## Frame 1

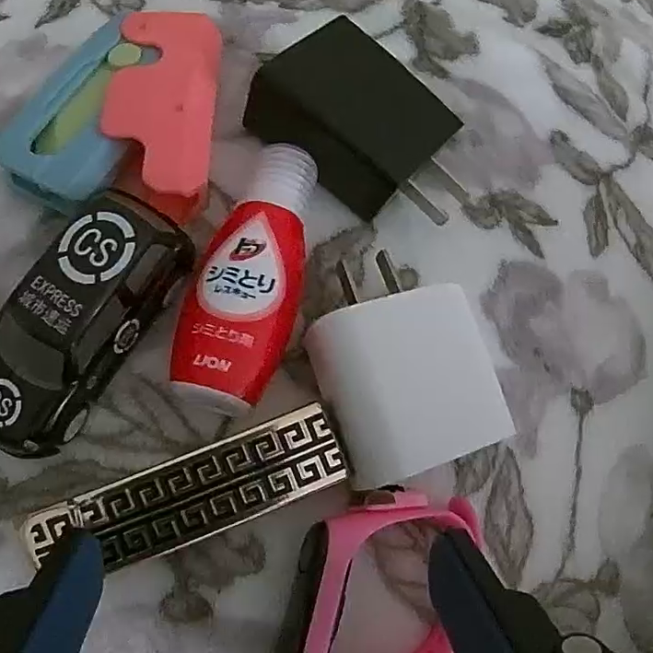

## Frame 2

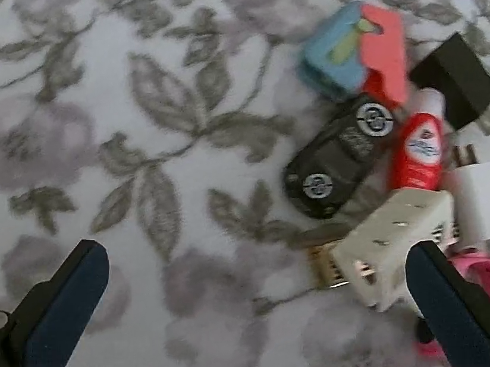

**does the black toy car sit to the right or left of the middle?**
right

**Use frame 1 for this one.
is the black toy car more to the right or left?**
left

